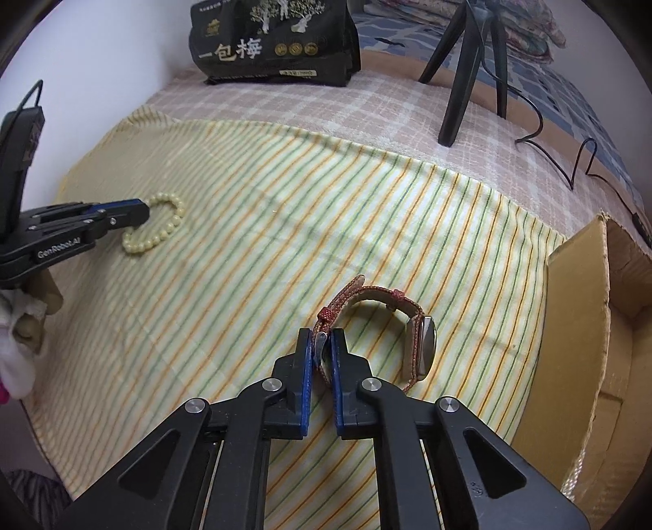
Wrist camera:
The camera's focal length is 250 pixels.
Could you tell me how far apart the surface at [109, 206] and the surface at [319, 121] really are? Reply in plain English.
Roughly 19.6 cm.
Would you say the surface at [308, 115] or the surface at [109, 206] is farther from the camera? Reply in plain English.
The surface at [308, 115] sits farther back.
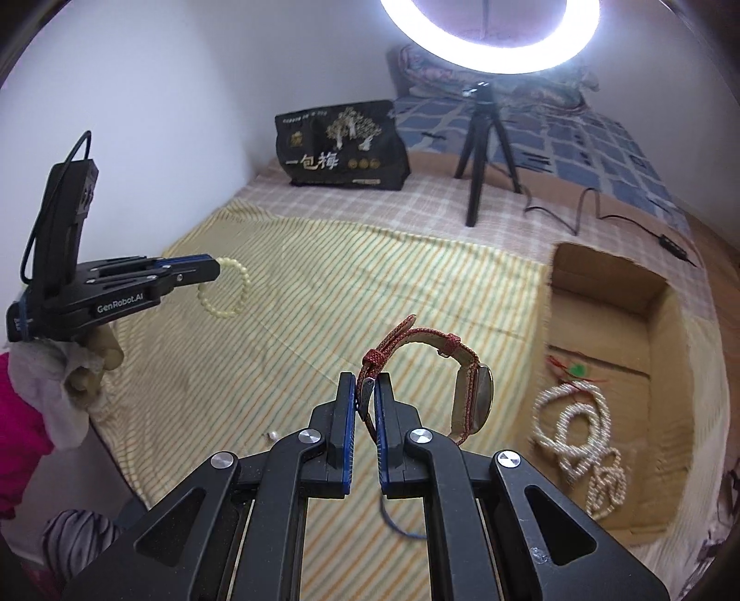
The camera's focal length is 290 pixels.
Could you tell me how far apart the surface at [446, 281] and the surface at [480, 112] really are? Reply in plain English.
Roughly 23.6 cm.
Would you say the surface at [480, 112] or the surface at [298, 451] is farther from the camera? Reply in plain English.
The surface at [480, 112] sits farther back.
